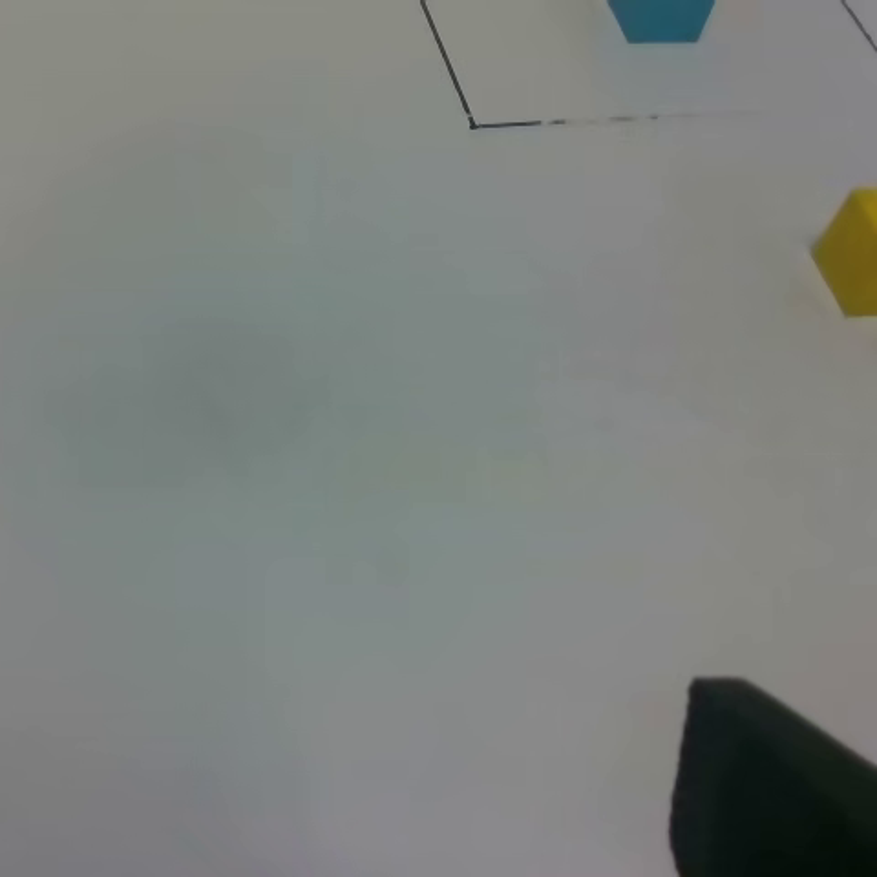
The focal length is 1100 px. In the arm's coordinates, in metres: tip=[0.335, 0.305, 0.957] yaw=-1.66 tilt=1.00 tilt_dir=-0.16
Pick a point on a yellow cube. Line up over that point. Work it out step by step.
Yellow cube: at (850, 253)
Where the gripper would land: below the picture
Gap right in the picture ≈ 0.252 m
Gap up in the picture ≈ 0.283 m
Picture right, in the arm's axes = (cos(yaw), sin(yaw)) = (cos(-1.66), sin(-1.66)) = (-0.089, -0.996)
Picture up, in the arm's axes = (-sin(yaw), cos(yaw)) = (0.996, -0.089)
Move = gap right × picture right + gap up × picture up = 0.252 × (-0.089, -0.996) + 0.283 × (0.996, -0.089) = (0.259, -0.276) m
New position = tip + move = (0.335, 0.305) + (0.259, -0.276) = (0.594, 0.029) m
Length of the move = √(0.259² + (-0.276)²) = 0.378 m
Lined up to begin with (within 0.02 m)? 0.378 ≥ 0.02, so no
